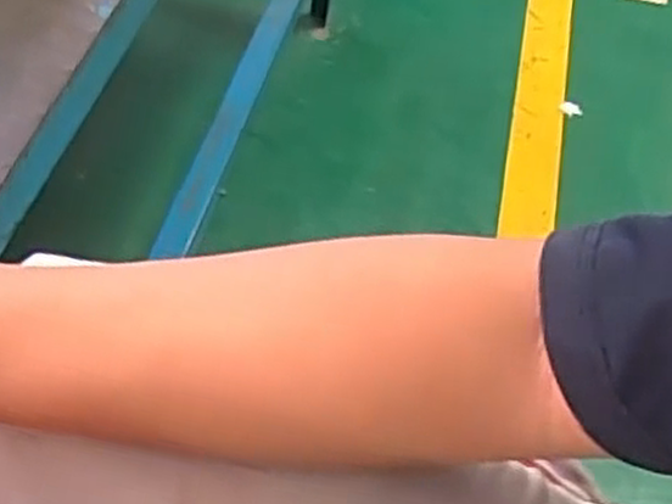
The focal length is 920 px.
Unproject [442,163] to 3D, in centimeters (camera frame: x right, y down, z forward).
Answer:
(17.3, -14.5, 151.5)

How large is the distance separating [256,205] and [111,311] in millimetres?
1034

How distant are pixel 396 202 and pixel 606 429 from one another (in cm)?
111.5

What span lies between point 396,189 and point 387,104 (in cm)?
18.1

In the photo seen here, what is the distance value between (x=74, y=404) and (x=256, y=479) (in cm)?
7.6

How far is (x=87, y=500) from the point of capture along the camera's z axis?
340 mm

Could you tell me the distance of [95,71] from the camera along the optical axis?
552mm

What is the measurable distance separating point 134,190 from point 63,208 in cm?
10.7

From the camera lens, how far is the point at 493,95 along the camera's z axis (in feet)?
5.33

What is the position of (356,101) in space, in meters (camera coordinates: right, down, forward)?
(0.032, -0.252, 1.538)

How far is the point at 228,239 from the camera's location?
1303 millimetres

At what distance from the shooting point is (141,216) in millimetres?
1361

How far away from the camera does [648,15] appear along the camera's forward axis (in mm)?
1848

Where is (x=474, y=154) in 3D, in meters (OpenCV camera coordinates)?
(0.227, -0.164, 1.539)

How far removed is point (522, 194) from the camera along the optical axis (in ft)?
4.85

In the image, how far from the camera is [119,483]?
341 millimetres

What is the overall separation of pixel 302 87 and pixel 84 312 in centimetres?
121.1

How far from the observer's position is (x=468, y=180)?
1502mm
